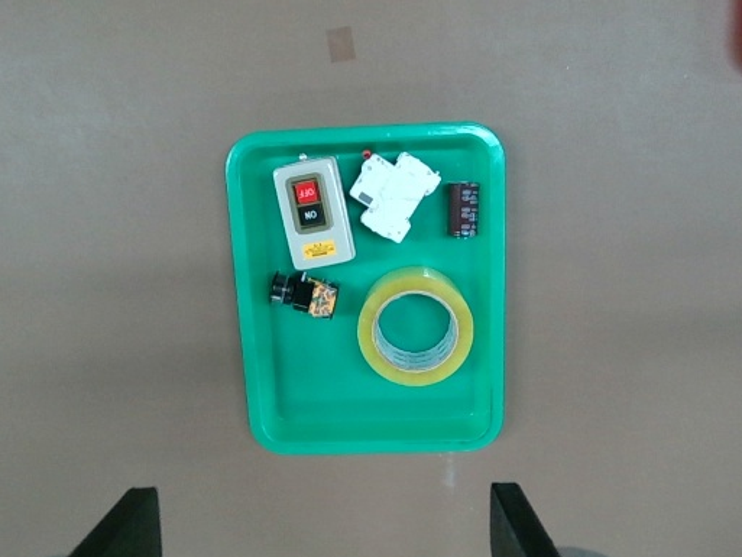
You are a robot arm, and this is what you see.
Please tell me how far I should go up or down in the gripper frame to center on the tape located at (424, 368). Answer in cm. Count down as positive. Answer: 5.4
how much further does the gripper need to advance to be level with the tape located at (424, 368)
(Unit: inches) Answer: 15.1
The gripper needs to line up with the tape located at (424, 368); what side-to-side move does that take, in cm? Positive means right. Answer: 7.0
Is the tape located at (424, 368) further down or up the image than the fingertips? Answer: up
